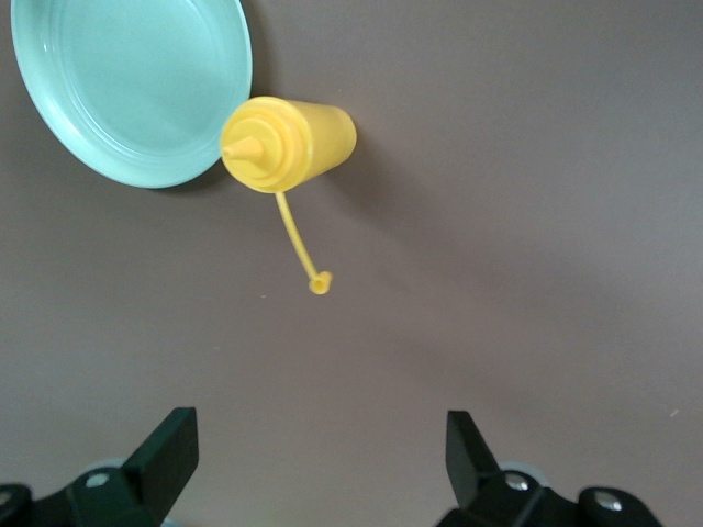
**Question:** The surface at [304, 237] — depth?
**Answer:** 14.7 inches from the camera.

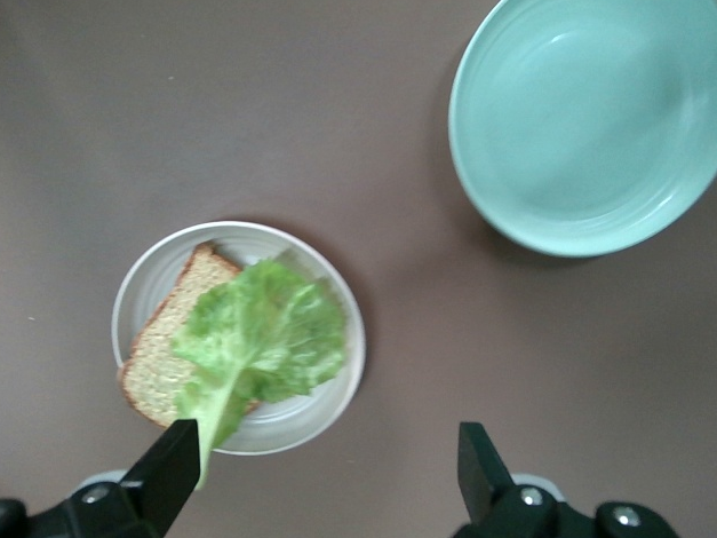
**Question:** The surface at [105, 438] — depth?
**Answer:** 16.0 inches from the camera.

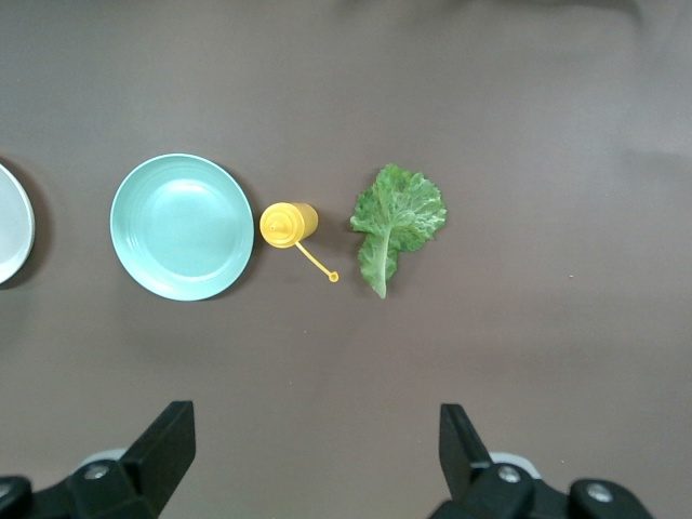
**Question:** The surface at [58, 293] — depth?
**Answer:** 24.1 inches from the camera.

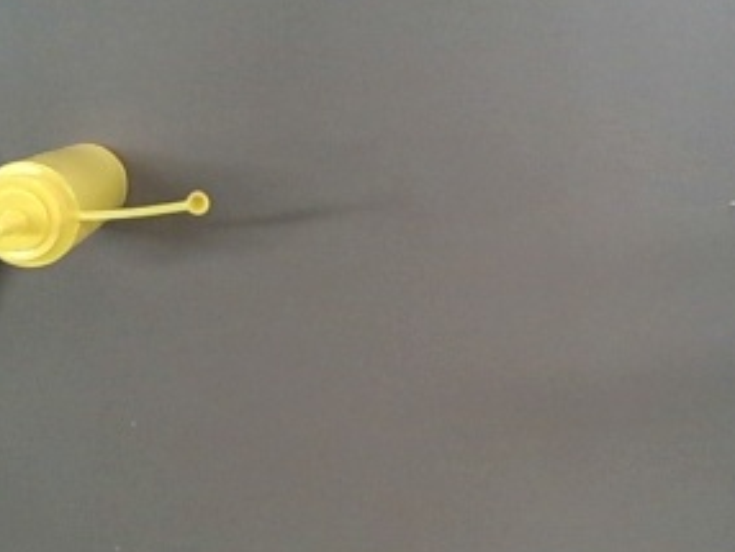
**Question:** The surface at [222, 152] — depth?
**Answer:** 22.4 inches from the camera.

